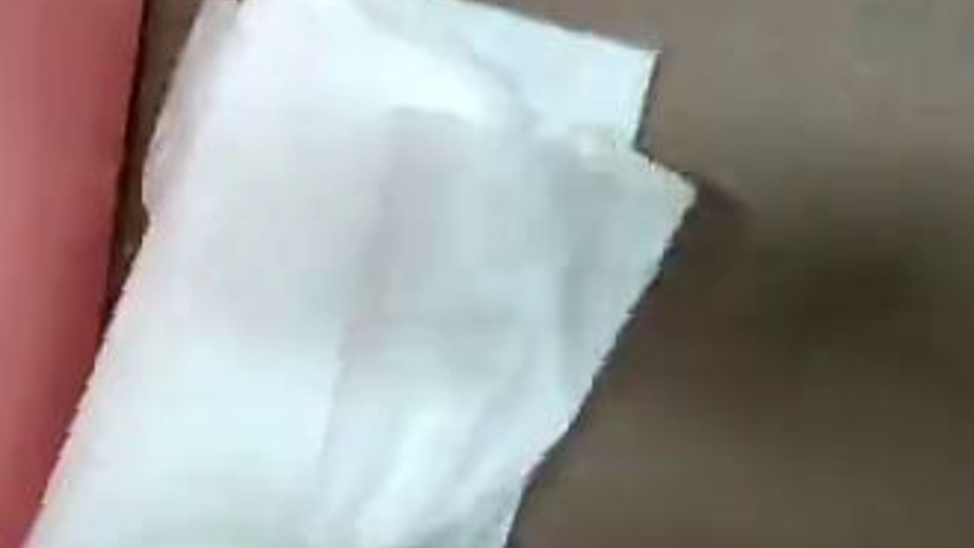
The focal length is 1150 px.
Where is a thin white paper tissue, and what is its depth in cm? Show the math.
Position in the image: (410, 235)
Endpoints: (103, 341), (526, 478)
Apparent size = √((526 − 103)² + (478 − 341)²) = 445 px
Physical size ≈ 6.6 cm
Depth = focal length × physical size ÷ apparent size = 1150 × 6.6 ÷ 445 = 17.1 cm
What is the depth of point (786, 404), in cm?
16.9
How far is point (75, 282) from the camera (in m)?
0.199
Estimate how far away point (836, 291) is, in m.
0.164
